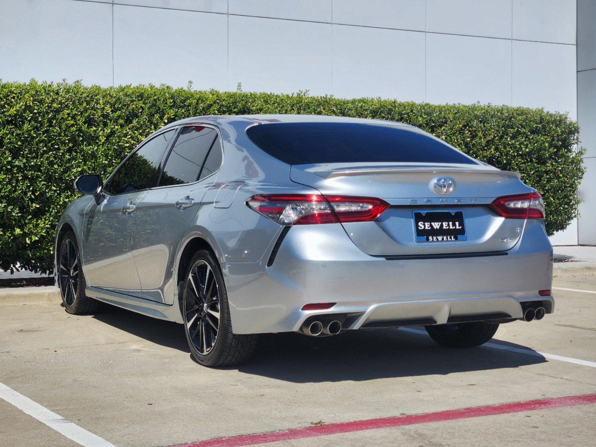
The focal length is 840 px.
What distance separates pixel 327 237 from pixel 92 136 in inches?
238

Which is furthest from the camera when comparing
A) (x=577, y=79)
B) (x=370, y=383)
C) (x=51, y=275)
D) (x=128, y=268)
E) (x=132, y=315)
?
(x=577, y=79)

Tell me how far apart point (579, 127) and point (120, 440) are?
12720 mm

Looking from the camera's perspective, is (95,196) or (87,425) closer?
(87,425)

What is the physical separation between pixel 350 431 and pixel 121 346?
2997mm

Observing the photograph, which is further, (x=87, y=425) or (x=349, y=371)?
(x=349, y=371)

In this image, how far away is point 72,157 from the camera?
1006 cm

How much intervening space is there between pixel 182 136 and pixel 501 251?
106 inches

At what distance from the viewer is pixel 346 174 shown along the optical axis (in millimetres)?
5020

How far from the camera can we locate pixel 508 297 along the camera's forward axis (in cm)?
529

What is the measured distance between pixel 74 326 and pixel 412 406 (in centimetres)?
405

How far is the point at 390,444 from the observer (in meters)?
3.96

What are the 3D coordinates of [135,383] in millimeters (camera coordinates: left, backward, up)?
(1041, -5352, -1021)

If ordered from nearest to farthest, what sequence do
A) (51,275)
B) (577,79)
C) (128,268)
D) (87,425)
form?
(87,425) → (128,268) → (51,275) → (577,79)

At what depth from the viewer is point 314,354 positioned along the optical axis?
6230 millimetres

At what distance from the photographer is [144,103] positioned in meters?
10.6

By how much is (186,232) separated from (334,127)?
131cm

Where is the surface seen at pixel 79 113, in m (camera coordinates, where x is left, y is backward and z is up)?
(2.63, -10.05, 1.32)

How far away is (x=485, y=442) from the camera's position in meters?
3.96

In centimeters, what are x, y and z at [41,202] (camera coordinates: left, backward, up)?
(304, -993, 25)

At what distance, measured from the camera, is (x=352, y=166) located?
205 inches

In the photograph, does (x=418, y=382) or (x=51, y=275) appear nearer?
(x=418, y=382)

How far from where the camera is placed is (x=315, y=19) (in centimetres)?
1500
